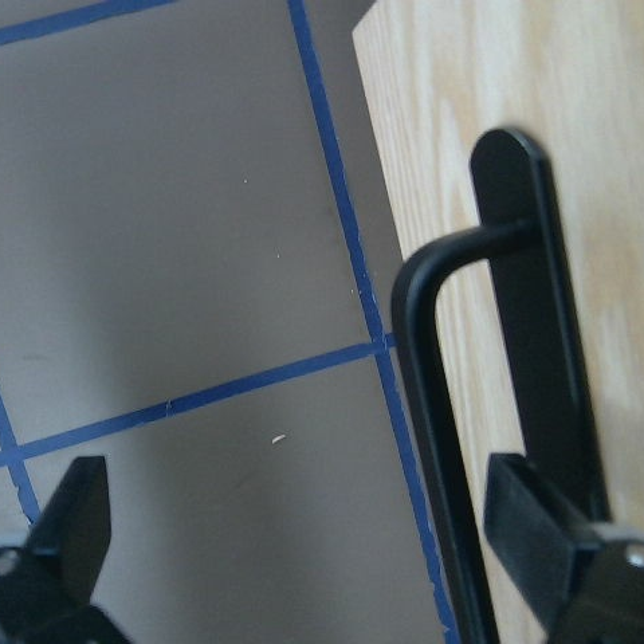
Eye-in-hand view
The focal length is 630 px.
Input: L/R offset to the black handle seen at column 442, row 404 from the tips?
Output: Right 0.032 m.
